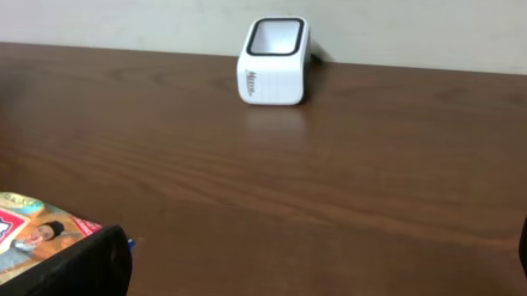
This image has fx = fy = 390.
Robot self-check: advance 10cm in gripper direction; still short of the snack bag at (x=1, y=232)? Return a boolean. True
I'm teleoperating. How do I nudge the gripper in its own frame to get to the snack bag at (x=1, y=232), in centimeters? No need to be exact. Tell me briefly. Go 24cm left, 13cm down and 16cm forward.
